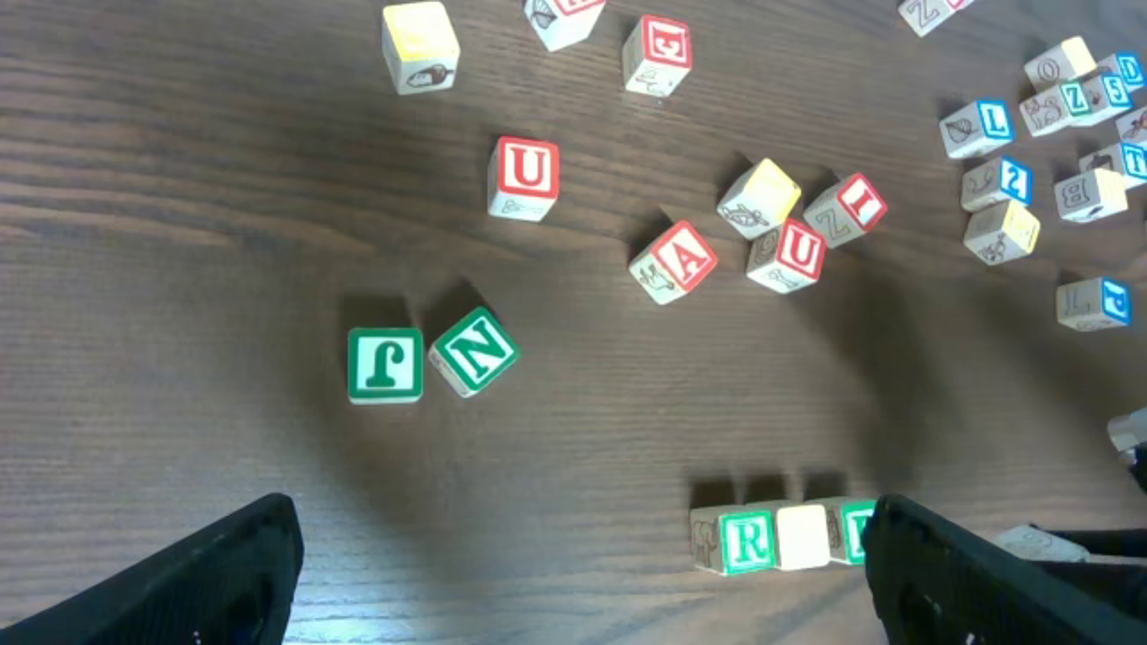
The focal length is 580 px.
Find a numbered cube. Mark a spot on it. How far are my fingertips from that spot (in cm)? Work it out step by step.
Where the fingertips would meet: at (572, 529), depth ≈ 9.5 cm
Numbered cube: at (388, 350), depth ≈ 24.7 cm
Ahead = object depth − fingertip depth = 24.7 − 9.5 = 15.2 cm
Right of the fingertips ≈ -8.0 cm
Down from the fingertips ≈ -2.2 cm
Straight-line distance = √(ahead² + right² + down²) = √(15.2² + (-8.0)² + (-2.2)²) = 17.3 cm
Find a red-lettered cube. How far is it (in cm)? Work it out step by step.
Pixel: (524, 178)
Edges: (518, 220), (529, 140)
Apparent size = √((529 − 518)² + (220 − 140)²) = 81 px
Actual size ≈ 4.0 cm
Depth = focal length × actual size ÷ apparent size = 580 × 4.0 ÷ 81 = 28.6 cm
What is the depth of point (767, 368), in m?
0.34
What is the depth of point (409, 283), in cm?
28.6
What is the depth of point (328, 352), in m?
0.27
